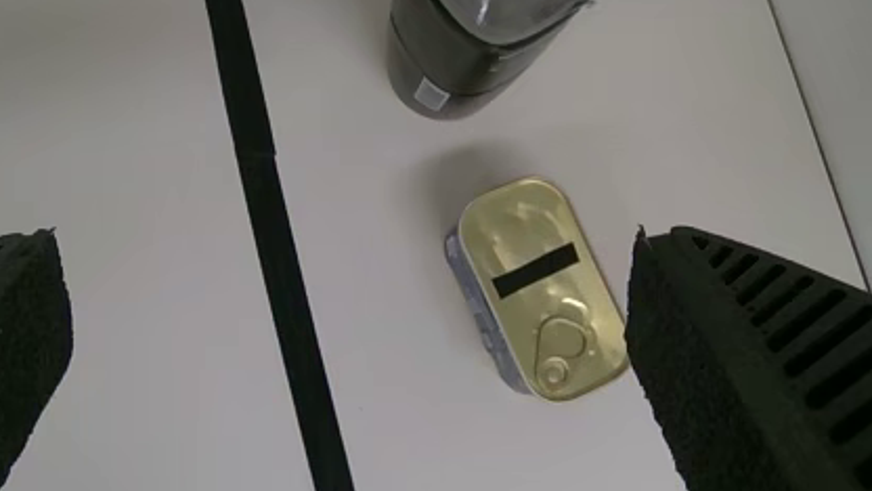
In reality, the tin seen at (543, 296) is 6.2 centimeters wide.
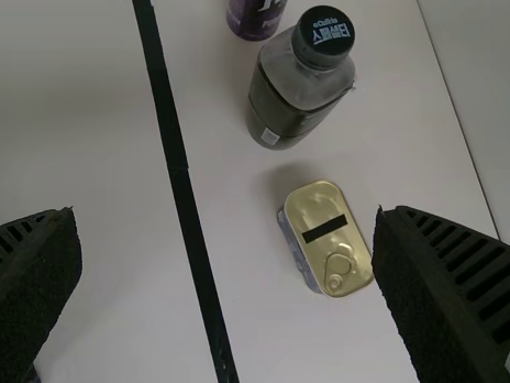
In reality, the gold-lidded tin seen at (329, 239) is 6.2 centimeters wide.
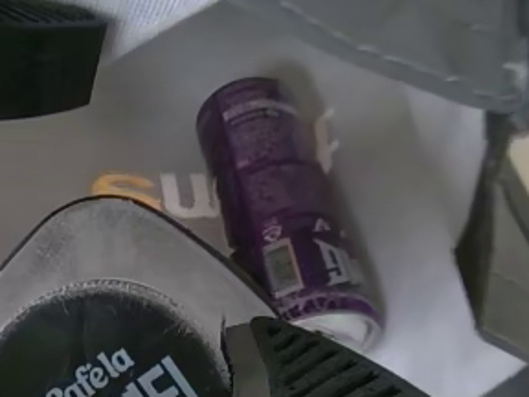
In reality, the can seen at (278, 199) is 5.4 centimeters wide.
